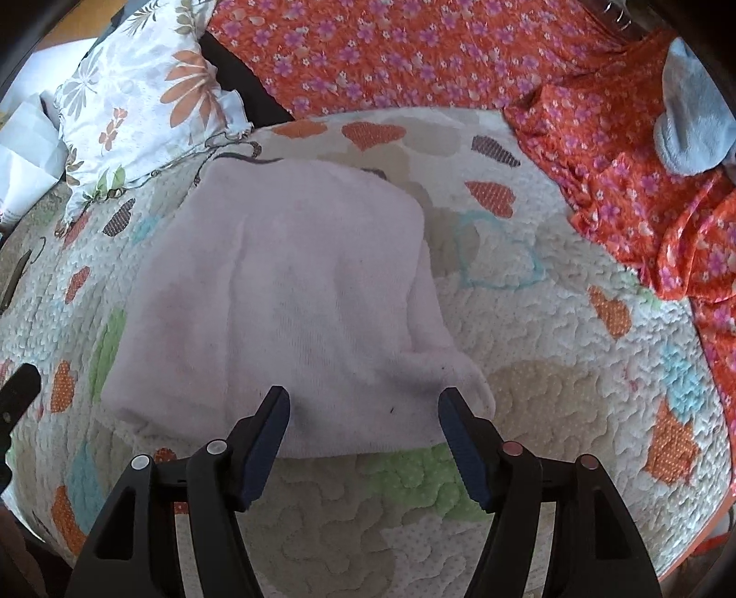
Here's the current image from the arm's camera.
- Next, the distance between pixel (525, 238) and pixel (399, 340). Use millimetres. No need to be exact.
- about 193 mm
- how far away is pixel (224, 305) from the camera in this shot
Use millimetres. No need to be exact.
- about 145 mm
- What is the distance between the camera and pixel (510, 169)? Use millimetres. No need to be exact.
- about 287 mm
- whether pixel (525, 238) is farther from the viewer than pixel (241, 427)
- yes
